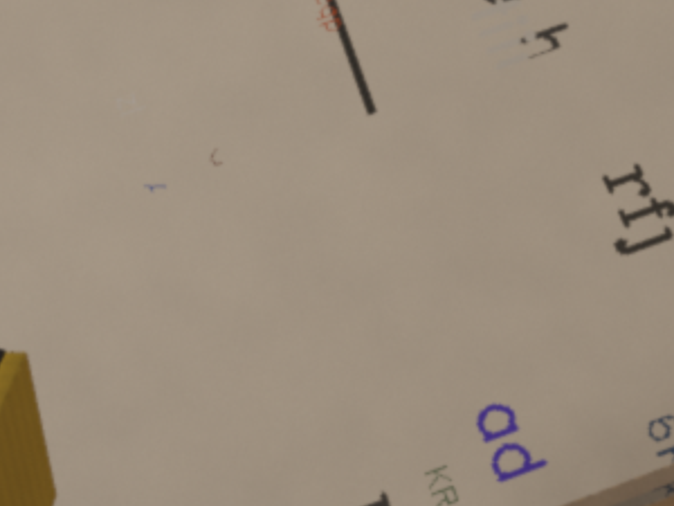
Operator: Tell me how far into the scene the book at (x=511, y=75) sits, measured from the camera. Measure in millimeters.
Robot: 181 mm
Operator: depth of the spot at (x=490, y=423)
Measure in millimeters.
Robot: 162 mm
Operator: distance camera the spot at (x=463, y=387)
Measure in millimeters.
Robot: 164 mm
